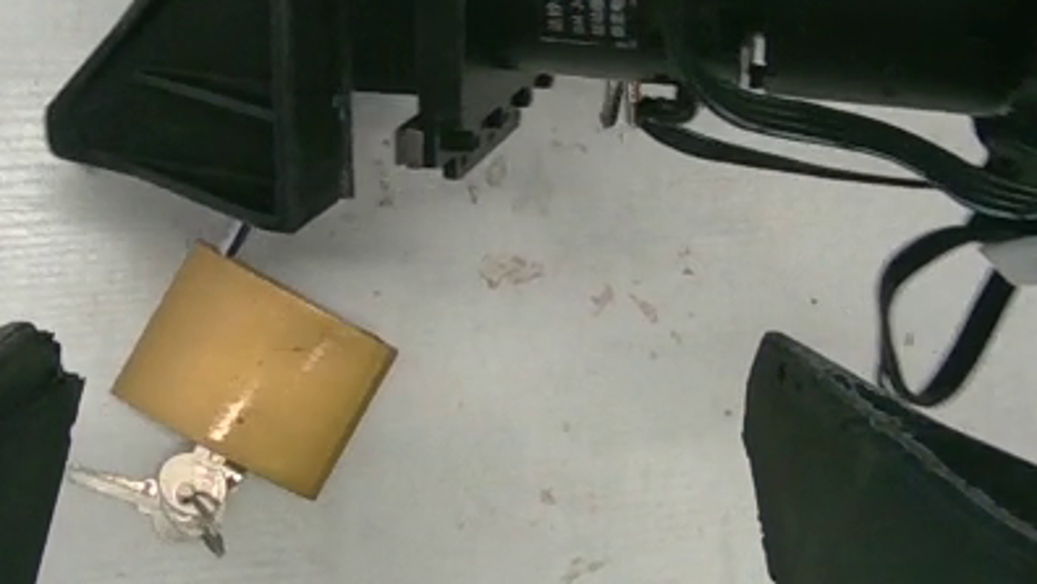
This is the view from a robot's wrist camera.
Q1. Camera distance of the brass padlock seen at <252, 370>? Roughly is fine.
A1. 33 centimetres

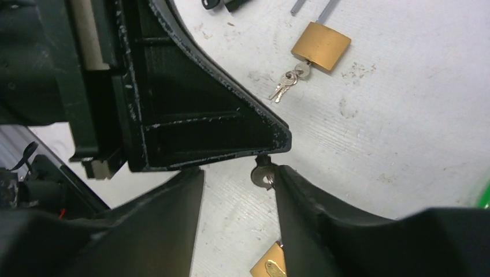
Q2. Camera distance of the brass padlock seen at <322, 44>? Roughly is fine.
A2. 30 centimetres

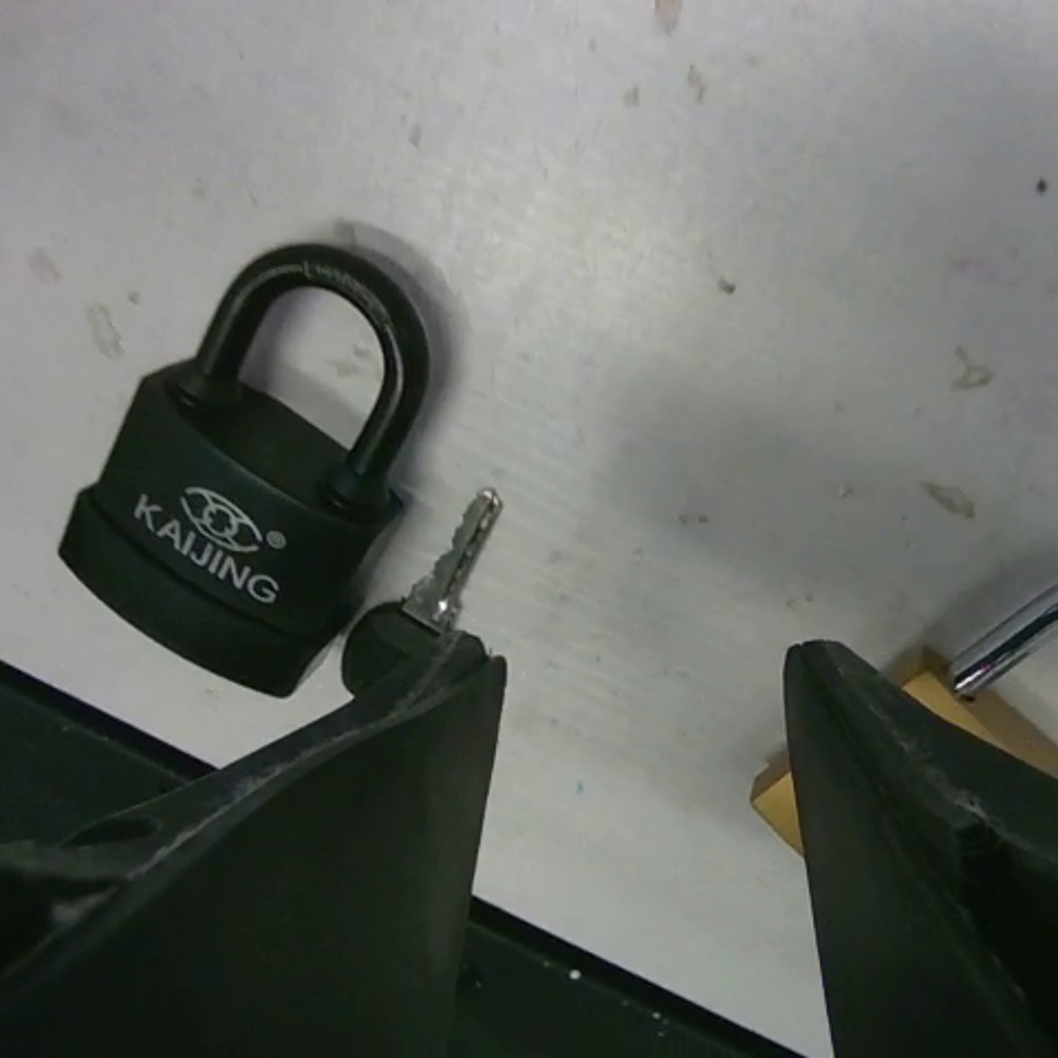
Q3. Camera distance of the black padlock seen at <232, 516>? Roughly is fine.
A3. 18 centimetres

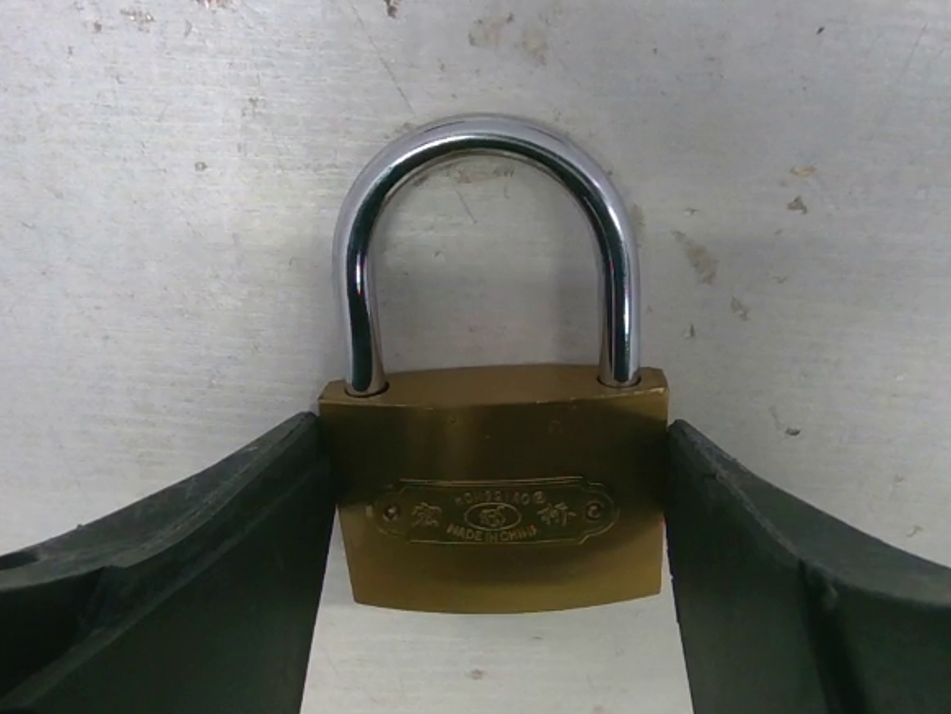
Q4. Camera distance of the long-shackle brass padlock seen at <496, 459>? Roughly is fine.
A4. 14 centimetres

